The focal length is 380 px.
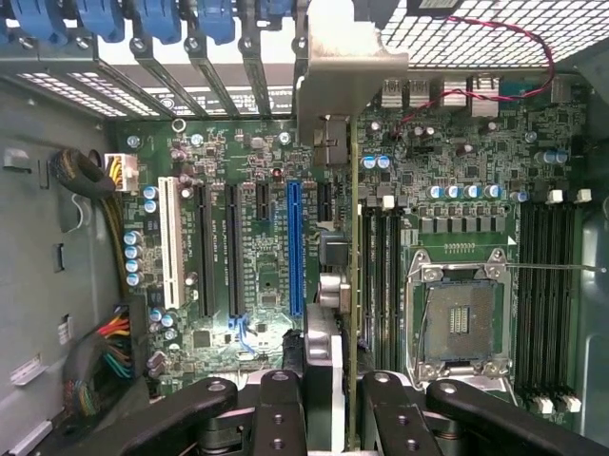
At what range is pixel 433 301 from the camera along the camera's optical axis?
0.26m

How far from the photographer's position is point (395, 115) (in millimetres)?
252

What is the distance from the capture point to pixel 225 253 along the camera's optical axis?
0.26m

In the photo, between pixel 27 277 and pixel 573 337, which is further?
pixel 573 337

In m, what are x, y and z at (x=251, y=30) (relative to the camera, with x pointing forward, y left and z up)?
(0.140, 0.020, 0.076)

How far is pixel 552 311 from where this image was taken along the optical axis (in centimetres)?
26.7

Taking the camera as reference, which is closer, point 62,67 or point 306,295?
point 62,67

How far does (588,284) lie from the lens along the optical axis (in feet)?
0.87

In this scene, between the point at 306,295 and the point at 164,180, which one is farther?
the point at 306,295

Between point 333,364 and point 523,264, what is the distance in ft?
0.63

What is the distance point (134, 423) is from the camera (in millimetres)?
82

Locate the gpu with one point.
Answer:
(353,267)

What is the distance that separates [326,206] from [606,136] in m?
0.19

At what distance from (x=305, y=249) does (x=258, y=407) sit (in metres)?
0.17

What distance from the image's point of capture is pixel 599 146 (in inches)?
9.76

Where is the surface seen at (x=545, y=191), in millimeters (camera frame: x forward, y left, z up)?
(246, -161, 27)

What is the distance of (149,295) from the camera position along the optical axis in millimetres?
252

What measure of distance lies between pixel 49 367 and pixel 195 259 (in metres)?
0.10
